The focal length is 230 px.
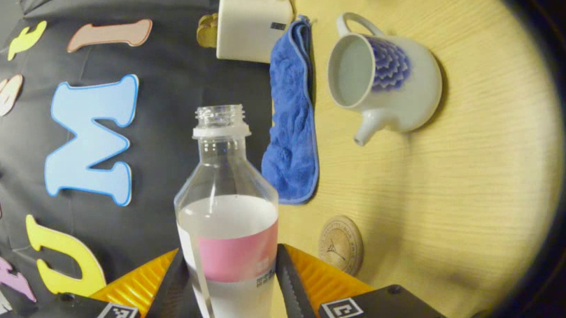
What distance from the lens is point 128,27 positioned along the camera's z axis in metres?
0.402

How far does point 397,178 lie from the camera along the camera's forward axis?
0.657 feet

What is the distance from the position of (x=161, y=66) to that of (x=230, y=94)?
195 millimetres

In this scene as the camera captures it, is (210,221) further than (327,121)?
No

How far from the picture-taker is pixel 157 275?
8.4 cm

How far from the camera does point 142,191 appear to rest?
0.418 metres

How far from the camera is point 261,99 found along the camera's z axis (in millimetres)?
510

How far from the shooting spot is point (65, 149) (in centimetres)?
35.1

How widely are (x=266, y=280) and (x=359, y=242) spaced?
0.165 m

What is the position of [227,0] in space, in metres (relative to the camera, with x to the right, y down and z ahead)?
(-0.077, -0.331, 0.304)

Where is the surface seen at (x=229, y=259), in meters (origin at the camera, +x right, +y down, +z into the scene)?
(-0.022, 0.053, 0.092)

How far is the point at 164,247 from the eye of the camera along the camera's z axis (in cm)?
42.7

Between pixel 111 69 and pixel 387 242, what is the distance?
2.200 feet

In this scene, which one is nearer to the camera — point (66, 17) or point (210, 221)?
point (210, 221)

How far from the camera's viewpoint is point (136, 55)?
0.422 m

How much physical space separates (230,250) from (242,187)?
0.034 m

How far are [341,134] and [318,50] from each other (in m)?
0.157

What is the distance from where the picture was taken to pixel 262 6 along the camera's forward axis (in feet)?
1.080

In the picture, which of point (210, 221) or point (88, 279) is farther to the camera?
point (88, 279)

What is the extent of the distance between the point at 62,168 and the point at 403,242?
0.676 m

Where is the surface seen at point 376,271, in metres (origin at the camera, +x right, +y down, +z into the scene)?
(0.111, 0.135, 0.201)
